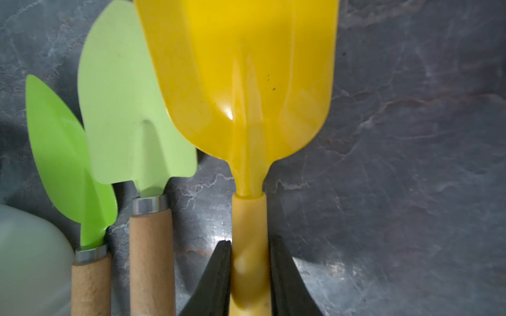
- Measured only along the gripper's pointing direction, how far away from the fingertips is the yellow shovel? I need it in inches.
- It's 0.9 inches.
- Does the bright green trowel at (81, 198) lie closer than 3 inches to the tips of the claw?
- No
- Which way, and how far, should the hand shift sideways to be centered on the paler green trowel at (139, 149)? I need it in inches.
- 2.7 inches to the left, approximately.
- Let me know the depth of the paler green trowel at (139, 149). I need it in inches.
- Depth: 4.3 inches.
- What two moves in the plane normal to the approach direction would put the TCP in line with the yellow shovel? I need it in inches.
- It needs 0.1 inches to the left and 3.5 inches up.
